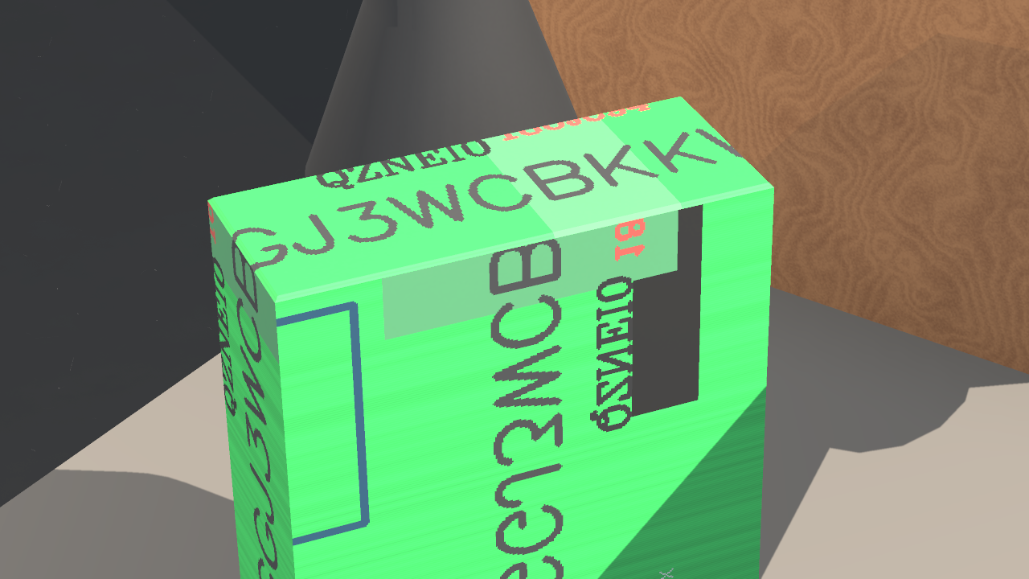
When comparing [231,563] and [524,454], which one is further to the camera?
[231,563]

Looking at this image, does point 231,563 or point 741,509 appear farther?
point 231,563

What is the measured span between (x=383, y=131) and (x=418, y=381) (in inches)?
3.35

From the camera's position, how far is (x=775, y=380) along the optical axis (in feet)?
2.431

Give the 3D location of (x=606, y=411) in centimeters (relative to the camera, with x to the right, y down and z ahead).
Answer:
(1.6, 2.2, 48.5)

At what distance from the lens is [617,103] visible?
2.574ft

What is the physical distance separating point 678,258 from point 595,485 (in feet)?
0.153

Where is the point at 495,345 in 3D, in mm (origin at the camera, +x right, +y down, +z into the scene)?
(-3, 10, 468)

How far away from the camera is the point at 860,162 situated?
2.437ft

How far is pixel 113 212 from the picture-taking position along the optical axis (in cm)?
225.2

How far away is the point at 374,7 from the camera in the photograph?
53.4 centimetres

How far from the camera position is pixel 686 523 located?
506 mm

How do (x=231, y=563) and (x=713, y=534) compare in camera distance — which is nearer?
(x=713, y=534)

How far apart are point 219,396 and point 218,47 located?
70.64 inches

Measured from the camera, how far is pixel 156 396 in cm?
202.2

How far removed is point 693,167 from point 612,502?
0.064m

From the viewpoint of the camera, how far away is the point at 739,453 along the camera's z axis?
502 mm

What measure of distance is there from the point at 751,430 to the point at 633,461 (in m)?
0.024

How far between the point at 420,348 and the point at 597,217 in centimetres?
3.8

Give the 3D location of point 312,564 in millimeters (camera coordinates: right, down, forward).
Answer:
(-35, 48, 475)

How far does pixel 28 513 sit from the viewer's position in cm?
69.5
